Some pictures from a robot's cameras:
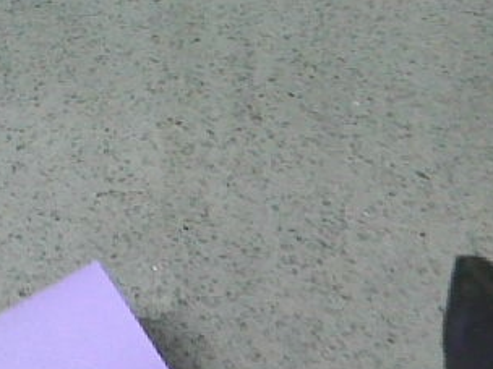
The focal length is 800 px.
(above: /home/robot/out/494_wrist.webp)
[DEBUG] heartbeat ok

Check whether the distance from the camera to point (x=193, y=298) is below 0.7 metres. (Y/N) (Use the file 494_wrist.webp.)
Y.
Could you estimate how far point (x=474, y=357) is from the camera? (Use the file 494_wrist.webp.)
I'd say 0.108 metres.
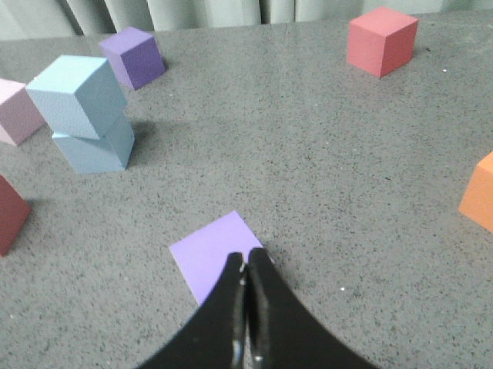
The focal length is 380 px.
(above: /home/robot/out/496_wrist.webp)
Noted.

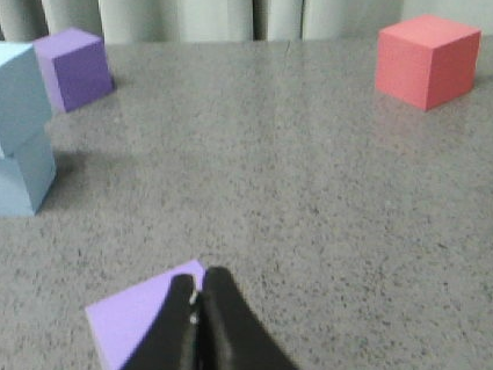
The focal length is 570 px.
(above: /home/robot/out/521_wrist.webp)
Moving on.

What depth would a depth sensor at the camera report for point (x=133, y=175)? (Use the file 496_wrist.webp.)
It's 0.440 metres away.
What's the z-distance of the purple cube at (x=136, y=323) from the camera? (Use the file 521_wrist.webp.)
It's 0.265 metres away.
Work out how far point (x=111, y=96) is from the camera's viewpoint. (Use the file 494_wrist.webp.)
Around 0.412 metres.
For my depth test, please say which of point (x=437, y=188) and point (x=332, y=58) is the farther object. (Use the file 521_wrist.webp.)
Looks like point (x=332, y=58).
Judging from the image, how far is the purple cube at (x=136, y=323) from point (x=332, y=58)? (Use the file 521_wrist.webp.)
Around 0.448 metres, point to point.
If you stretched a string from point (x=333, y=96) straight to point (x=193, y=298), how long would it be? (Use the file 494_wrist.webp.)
My estimate is 0.136 metres.
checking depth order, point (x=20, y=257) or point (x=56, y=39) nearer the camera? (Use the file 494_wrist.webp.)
Point (x=20, y=257), it seems.
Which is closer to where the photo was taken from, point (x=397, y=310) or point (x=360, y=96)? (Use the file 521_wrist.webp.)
Point (x=397, y=310) is closer.
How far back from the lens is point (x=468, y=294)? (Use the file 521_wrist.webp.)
Approximately 0.352 metres.
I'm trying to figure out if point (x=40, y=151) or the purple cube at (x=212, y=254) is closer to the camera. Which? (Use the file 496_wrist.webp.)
The purple cube at (x=212, y=254).
